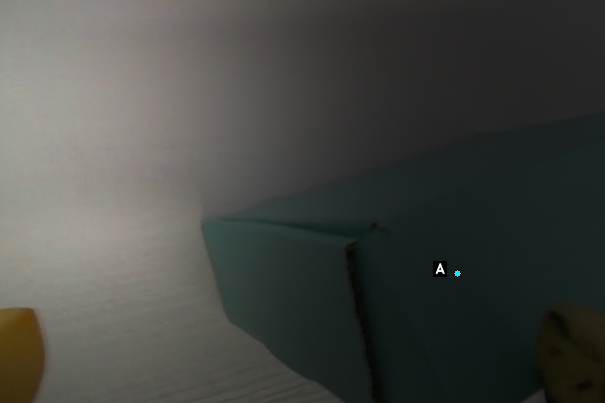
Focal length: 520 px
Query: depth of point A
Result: The depth is 101 millimetres.
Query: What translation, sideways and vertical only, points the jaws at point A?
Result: Just 32 millimetres right and 4 millimetres up.
